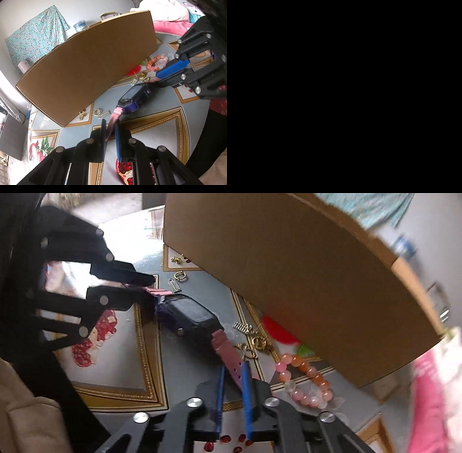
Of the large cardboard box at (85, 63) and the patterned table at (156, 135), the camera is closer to the patterned table.
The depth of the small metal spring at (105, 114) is 145 mm.
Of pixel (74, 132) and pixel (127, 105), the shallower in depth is pixel (127, 105).
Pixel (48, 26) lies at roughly 1225 mm from the camera.
